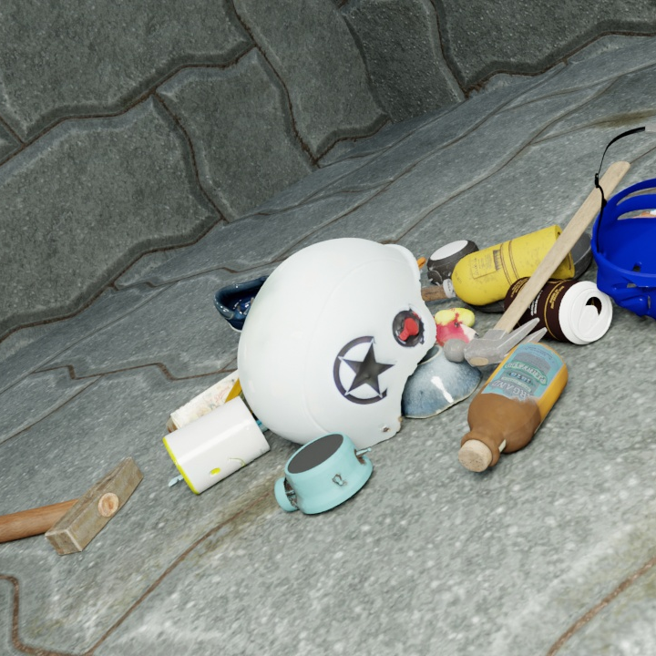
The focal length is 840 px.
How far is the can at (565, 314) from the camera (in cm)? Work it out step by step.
Edge pixels: (504, 306), (613, 312)
True size ≈ 12.8 cm
Apparent size = √((613 − 504)² + (312 − 306)²) = 109 px
Depth = focal length × true size ÷ apparent size = 840 × 12.8 ÷ 109 = 98.6 cm
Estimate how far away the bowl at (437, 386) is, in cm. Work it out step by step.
Edge pixels: (447, 360), (406, 418)
True size ≈ 8.4 cm
Apparent size = √((447 − 406)² + (418 − 360)²) = 71 px
Depth = focal length × true size ÷ apparent size = 840 × 8.4 ÷ 71 = 99.4 cm
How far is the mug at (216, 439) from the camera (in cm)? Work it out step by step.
Edge pixels: (176, 468), (257, 421)
True size ≈ 11.7 cm
Apparent size = √((257 − 176)² + (468 − 421)²) = 94 px
Depth = focal length × true size ÷ apparent size = 840 × 11.7 ÷ 94 = 104.6 cm
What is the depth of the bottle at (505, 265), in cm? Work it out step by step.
Edge pixels: (456, 296), (569, 260)
True size ≈ 15.3 cm
Apparent size = √((569 − 456)² + (296 − 260)²) = 119 px
Depth = focal length × true size ÷ apparent size = 840 × 15.3 ÷ 119 = 108.0 cm
